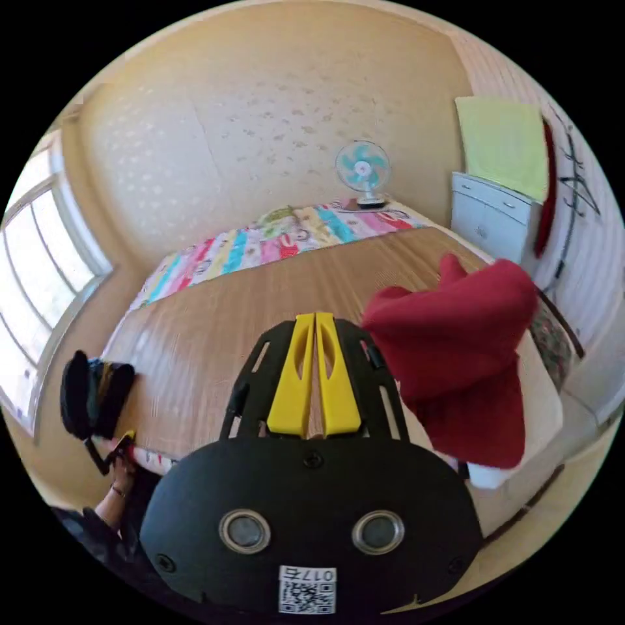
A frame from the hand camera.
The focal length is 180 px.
Which would the camera see as farther away: the spot at pixel 281,402 or the spot at pixel 209,242?
Answer: The more distant is the spot at pixel 209,242.
What's the distance from my viewpoint to the spot at pixel 223,364?
Answer: It's roughly 51.2 centimetres from the lens.
how far is the spot at pixel 223,364 from the spot at pixel 339,201 in real life
Answer: It's about 142.0 centimetres.
I'm trying to tell which is farther from the camera, the spot at pixel 297,214 or the spot at pixel 295,291.
Answer: The spot at pixel 297,214, by depth.
Which is nearer to us in this shot, the spot at pixel 336,249 or the spot at pixel 339,201?
Answer: Should be the spot at pixel 336,249.
What's the 3D distance the spot at pixel 281,402 to the spot at pixel 297,214?
Answer: Straight line: 145.0 centimetres.
How far off is the spot at pixel 295,291 from the spot at pixel 336,249?
Answer: approx 32.8 centimetres
